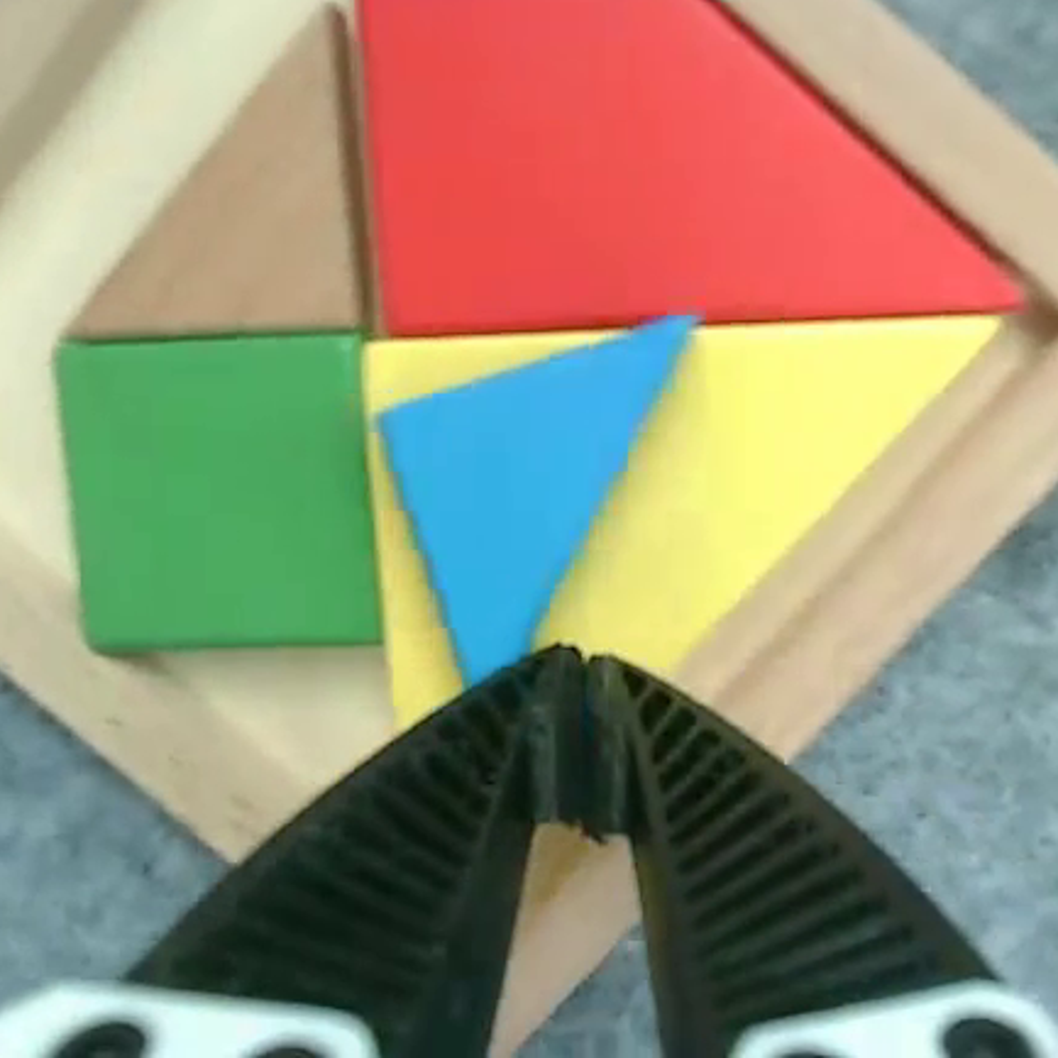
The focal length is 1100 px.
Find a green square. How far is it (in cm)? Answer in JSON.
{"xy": [216, 485], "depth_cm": 12.0}
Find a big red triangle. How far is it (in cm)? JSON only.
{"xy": [607, 118], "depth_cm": 11.3}
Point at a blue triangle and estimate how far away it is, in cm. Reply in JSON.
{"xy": [519, 475], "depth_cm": 11.7}
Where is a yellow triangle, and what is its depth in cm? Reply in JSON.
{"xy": [824, 426], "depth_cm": 11.6}
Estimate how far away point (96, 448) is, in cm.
12.1
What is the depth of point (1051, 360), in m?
0.114
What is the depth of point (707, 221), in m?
0.114
